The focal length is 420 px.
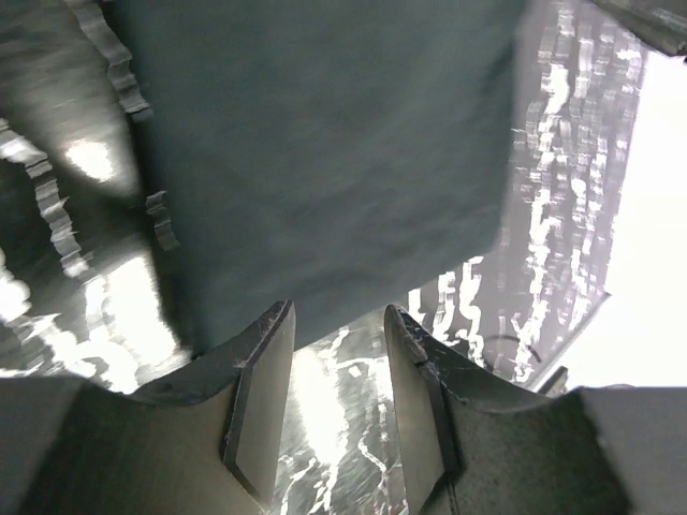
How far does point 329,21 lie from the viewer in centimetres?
20.0

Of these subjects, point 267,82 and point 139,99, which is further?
point 267,82

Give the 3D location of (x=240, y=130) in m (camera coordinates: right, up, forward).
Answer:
(-0.046, 0.058, 0.185)

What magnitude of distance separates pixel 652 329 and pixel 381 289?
685 mm

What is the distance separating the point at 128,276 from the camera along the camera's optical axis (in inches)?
6.74

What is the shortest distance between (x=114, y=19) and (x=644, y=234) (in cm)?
75.9

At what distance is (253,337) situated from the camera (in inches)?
4.26

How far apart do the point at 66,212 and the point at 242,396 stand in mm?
116

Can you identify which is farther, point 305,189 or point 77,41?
point 305,189

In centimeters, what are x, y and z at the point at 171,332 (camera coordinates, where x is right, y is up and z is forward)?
(-8.0, -3.2, 19.1)

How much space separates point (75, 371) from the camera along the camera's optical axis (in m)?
0.168

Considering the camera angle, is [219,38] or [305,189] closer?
[219,38]

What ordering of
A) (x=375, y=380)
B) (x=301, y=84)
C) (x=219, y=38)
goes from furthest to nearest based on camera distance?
(x=375, y=380)
(x=301, y=84)
(x=219, y=38)

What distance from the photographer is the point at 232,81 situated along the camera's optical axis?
0.580 feet

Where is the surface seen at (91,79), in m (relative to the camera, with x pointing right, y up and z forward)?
(-0.089, 0.064, 0.145)

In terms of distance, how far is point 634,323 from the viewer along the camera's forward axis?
2.439ft

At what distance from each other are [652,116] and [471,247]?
17.69 inches

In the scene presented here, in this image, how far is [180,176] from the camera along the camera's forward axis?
174 mm

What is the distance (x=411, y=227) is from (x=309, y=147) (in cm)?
10.3

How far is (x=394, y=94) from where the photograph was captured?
0.237m

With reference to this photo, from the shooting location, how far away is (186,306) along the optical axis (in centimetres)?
19.2

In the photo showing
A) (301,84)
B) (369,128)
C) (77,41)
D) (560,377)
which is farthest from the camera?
(560,377)

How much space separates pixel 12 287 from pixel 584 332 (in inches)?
28.61
